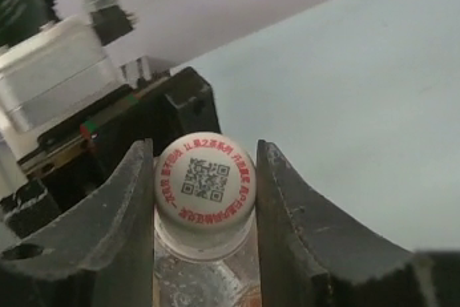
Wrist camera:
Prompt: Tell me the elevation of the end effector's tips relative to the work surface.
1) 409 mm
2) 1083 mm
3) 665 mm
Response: 1

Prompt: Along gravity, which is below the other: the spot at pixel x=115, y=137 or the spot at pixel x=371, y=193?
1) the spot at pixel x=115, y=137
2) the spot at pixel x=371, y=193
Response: 2

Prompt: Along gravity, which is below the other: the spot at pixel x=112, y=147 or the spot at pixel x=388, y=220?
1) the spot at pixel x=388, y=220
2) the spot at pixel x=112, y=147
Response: 1

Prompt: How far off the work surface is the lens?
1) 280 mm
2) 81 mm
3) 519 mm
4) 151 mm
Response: 3

